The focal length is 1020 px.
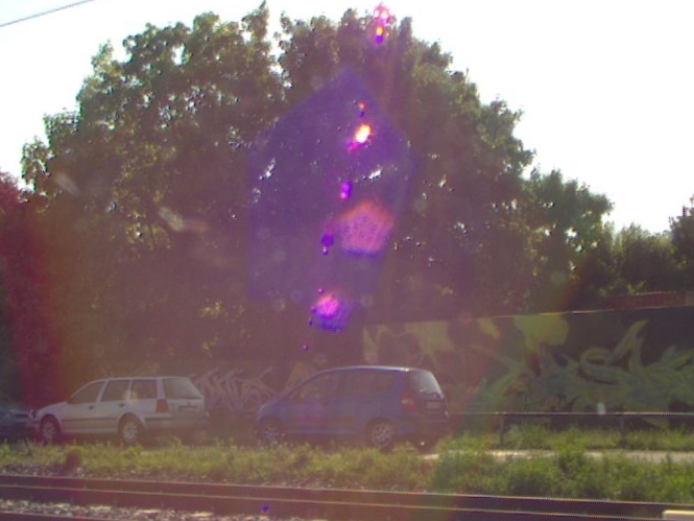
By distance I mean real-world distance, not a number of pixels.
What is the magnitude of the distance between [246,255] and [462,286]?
8.10 metres

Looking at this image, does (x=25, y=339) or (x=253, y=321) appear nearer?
(x=25, y=339)

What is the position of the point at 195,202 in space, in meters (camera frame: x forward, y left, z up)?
(33.07, 4.88, 1.77)

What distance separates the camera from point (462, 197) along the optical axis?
3764 centimetres

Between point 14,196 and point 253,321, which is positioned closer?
point 14,196

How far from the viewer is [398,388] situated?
1802 centimetres

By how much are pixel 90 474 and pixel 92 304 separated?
51.5 ft

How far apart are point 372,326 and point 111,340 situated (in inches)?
438

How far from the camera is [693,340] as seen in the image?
25.0 metres

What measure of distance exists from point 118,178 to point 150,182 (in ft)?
3.47

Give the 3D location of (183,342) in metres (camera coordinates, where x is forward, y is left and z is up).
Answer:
(35.66, 5.77, -2.78)

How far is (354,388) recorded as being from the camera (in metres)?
18.9

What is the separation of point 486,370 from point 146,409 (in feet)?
34.2

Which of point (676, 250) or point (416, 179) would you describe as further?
point (676, 250)

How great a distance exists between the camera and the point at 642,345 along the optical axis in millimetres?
25659

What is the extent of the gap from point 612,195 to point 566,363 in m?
23.8

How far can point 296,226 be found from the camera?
35.9 metres

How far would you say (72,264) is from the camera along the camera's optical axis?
96.0 ft

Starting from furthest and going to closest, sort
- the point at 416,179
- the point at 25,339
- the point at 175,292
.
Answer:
1. the point at 416,179
2. the point at 175,292
3. the point at 25,339

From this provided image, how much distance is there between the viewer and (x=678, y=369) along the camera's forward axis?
25205 millimetres

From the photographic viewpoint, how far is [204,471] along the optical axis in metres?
12.8

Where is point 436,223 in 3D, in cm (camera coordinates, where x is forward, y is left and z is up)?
(3840, -326, 122)

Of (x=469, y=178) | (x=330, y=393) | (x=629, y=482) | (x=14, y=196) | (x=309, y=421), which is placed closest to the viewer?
(x=629, y=482)
